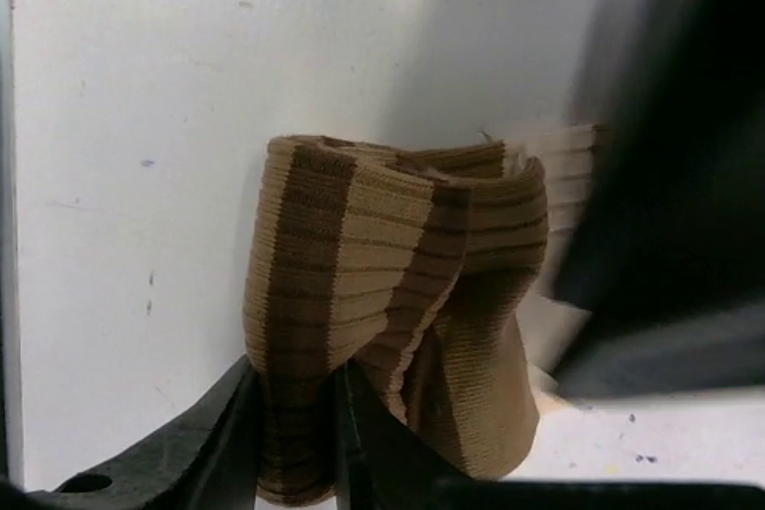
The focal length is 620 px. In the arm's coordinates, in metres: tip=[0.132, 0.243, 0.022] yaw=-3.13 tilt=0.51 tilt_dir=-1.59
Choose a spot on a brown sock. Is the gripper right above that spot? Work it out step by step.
Brown sock: pixel (396, 258)
Spot straight below the gripper: (298, 370)
Offset right in the image: about 0.021 m
Offset up in the image: about 0.032 m
Image right, in the arm's axes = (cos(yaw), sin(yaw)) = (cos(-3.13), sin(-3.13)) = (-1.000, -0.012)
Image up, in the arm's axes = (-sin(yaw), cos(yaw)) = (0.012, -1.000)
Move = offset right * image right + offset up * image up = 0.021 * (-1.000, -0.012) + 0.032 * (0.012, -1.000) = (-0.021, -0.032) m
Goal = tip + move = (0.132, 0.243) + (-0.021, -0.032) = (0.111, 0.211) m
Length of the move = sqrt((-0.021)^2 + (-0.032)^2) = 0.038 m
Lined up (within 0.02 m)? 0.038 >= 0.02, so no
